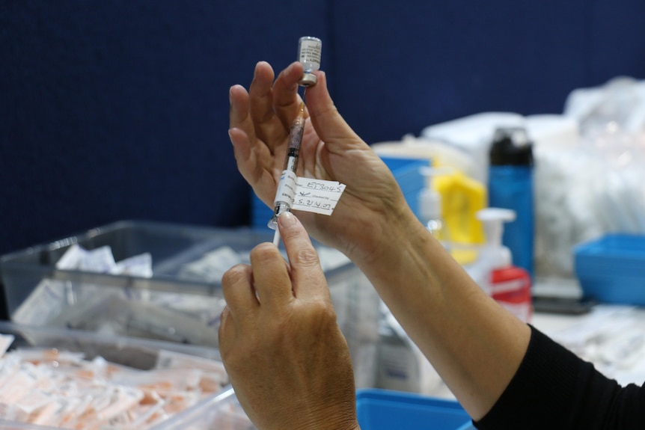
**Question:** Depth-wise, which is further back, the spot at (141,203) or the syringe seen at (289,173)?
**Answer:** the spot at (141,203)

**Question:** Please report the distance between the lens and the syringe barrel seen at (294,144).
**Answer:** approx. 35.4 inches

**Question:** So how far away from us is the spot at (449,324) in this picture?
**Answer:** approx. 36.5 inches

